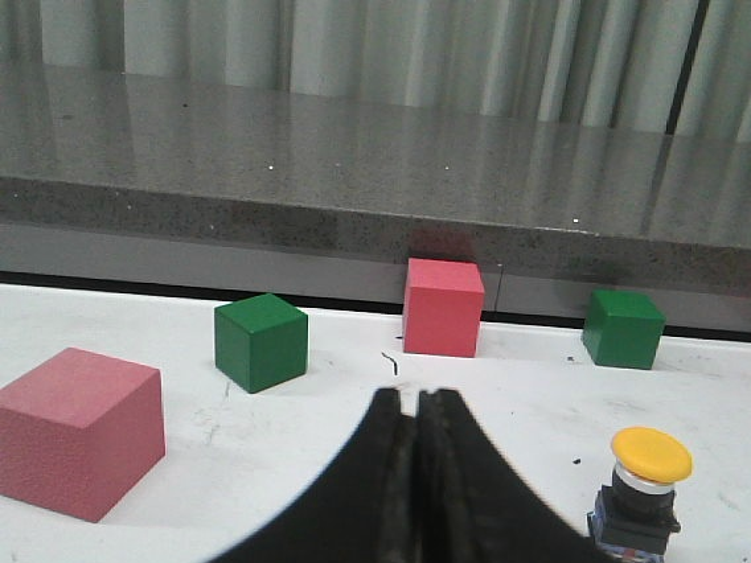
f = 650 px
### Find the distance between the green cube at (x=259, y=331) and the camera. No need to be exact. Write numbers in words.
forty-four centimetres

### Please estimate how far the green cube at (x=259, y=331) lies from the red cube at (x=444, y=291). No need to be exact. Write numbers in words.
fifteen centimetres

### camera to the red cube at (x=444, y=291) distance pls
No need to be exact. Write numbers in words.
fifty centimetres

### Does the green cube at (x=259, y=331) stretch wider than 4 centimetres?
yes

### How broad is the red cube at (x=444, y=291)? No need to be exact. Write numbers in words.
six centimetres

